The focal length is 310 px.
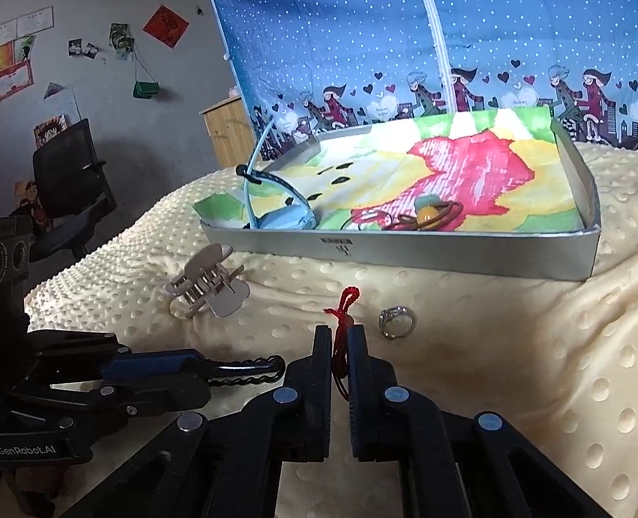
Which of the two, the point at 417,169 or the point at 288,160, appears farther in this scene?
the point at 288,160

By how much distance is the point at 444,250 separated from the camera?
0.545ft

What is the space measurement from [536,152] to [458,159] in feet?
0.30

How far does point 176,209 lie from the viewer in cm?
45.8

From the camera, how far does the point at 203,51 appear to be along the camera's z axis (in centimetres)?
204.2

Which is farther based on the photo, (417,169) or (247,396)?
(417,169)

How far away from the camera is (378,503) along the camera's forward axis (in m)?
0.09

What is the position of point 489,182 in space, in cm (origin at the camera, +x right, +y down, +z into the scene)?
(15.5, -7.0, 24.3)

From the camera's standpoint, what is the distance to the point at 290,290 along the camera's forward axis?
0.21 m

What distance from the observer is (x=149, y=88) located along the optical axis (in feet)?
5.57

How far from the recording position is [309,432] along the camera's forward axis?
2.67 inches

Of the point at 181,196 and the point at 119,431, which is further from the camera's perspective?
the point at 181,196

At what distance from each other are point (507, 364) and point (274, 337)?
12.8 centimetres

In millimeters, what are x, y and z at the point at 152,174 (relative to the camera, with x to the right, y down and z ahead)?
(-1226, -616, 1957)

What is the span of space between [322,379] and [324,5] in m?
1.00

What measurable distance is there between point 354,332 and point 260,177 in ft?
0.56

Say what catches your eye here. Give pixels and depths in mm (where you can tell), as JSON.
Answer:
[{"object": "silver ring", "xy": [397, 320]}, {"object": "blue dotted curtain", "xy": [431, 19], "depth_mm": 569}, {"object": "silver tray", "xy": [431, 252], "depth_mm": 172}, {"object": "black chair", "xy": [72, 184]}, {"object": "bead bracelet", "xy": [424, 214]}, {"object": "red cord bracelet", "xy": [342, 314]}]

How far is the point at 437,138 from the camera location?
342 mm
